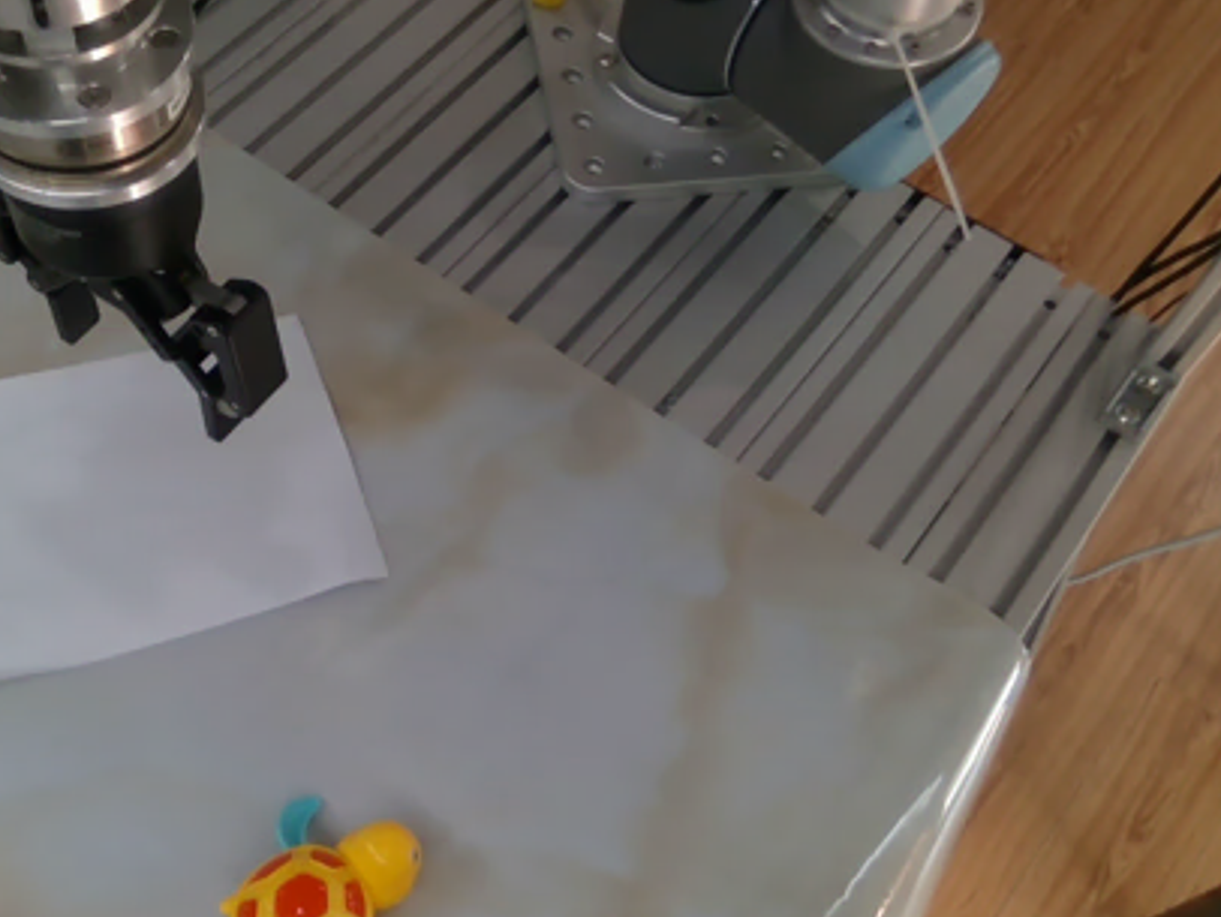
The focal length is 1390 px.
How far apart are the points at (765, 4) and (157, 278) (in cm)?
53.0
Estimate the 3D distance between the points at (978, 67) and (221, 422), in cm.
53.7
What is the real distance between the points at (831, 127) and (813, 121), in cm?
1.4
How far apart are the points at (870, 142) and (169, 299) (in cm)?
51.5
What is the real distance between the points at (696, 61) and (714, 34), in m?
0.037
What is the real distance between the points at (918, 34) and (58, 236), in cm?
55.1
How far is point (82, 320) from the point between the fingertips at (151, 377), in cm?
4.4
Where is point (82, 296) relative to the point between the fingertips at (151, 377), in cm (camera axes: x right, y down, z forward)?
-3.1, -3.7, -0.4
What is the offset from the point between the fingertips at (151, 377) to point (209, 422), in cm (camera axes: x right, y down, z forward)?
3.1, 2.3, -3.2
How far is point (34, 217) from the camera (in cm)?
51.2
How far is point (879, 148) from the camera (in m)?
0.865
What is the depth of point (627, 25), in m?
0.996
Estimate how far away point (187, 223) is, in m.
0.538
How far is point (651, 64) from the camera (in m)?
0.988
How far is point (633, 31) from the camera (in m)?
0.987
